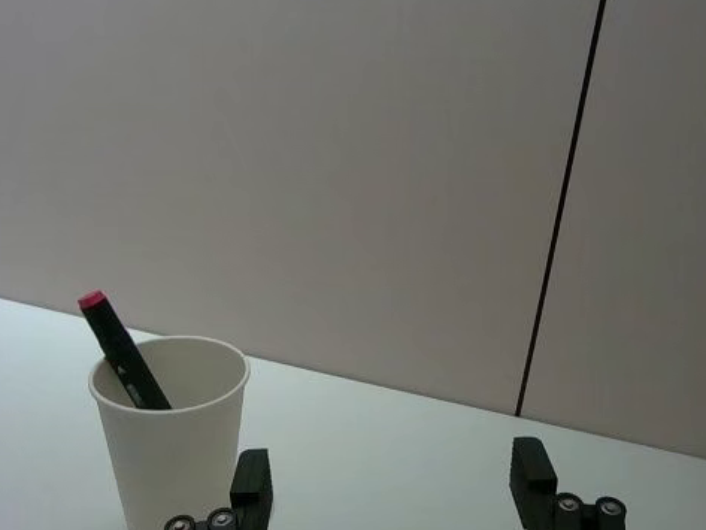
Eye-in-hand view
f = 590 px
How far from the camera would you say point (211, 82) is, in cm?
51.0 centimeters

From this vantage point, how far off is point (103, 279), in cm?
61.8 centimeters

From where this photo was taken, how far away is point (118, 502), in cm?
38.9 centimeters

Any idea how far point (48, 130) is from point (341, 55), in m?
0.305 meters

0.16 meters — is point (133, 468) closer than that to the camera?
nope

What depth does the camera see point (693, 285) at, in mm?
428 millimeters

